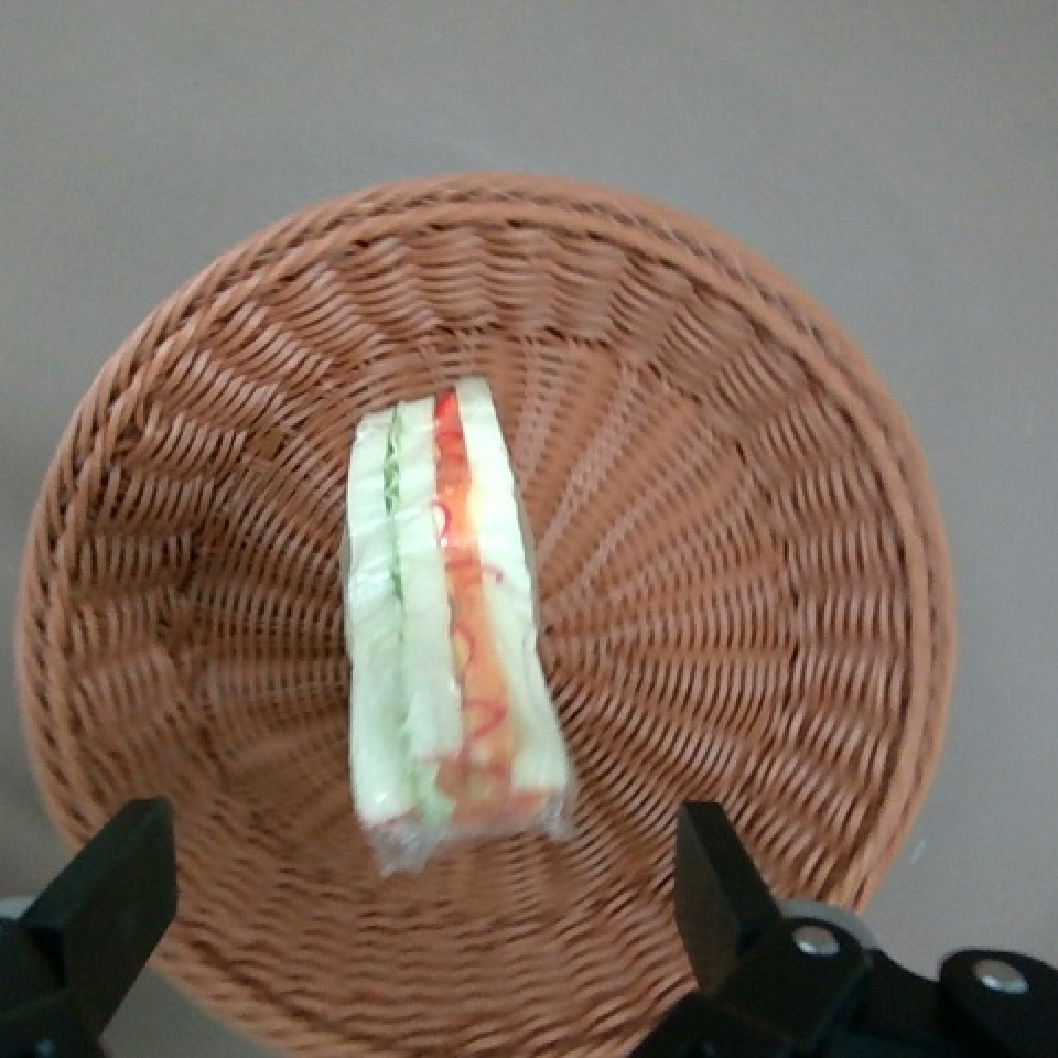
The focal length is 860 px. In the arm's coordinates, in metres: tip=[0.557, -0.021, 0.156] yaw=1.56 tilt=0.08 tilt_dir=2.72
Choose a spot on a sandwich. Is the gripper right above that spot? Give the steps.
Sandwich: pixel (450, 631)
Where the gripper would land: (436, 764)
Gap right in the picture ≈ 0.003 m
Gap up in the picture ≈ 0.025 m
Picture right, in the arm's axes = (cos(yaw), sin(yaw)) = (cos(1.56), sin(1.56)) = (0.011, 1.000)
Picture up, in the arm's axes = (-sin(yaw), cos(yaw)) = (-1.000, 0.011)
Move = gap right × picture right + gap up × picture up = 0.003 × (0.011, 1.000) + 0.025 × (-1.000, 0.011) = (-0.025, 0.003) m
Target = tip + move = (0.557, -0.021) + (-0.025, 0.003) = (0.532, -0.018) m
Length of the move = √((-0.025)² + 0.003²) = 0.025 m
Lined up (within 0.02 m)? 0.025 ≥ 0.02, so no
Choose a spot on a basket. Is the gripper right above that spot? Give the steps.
Basket: pixel (206, 441)
Where the gripper would land: (436, 764)
Gap right in the picture ≈ -0.079 m
Gap up in the picture ≈ 0.074 m
Picture right, in the arm's axes = (cos(yaw), sin(yaw)) = (cos(1.56), sin(1.56)) = (0.011, 1.000)
Picture up, in the arm's axes = (-sin(yaw), cos(yaw)) = (-1.000, 0.011)
Move = gap right × picture right + gap up × picture up = -0.079 × (0.011, 1.000) + 0.074 × (-1.000, 0.011) = (-0.075, -0.078) m
Target = tip + move = (0.557, -0.021) + (-0.075, -0.078) = (0.482, -0.099) m
Length of the move = √((-0.075)² + (-0.078)²) = 0.108 m
Lined up (within 0.02 m)? 0.108 ≥ 0.02, so no
